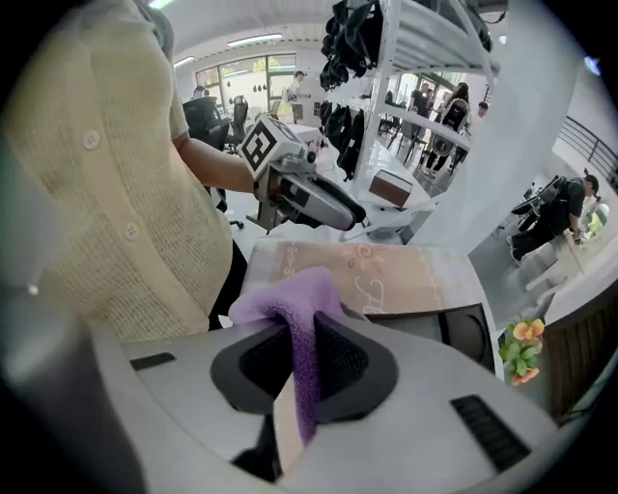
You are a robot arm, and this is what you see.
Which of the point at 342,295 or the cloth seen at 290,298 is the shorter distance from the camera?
The cloth seen at 290,298.

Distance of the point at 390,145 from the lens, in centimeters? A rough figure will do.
250 centimeters.

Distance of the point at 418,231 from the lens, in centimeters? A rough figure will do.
73 centimeters.

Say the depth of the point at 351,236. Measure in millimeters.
882 millimeters.

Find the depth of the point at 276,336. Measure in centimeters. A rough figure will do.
7 centimeters.

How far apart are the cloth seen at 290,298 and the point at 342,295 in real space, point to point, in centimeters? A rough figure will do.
18 centimeters.

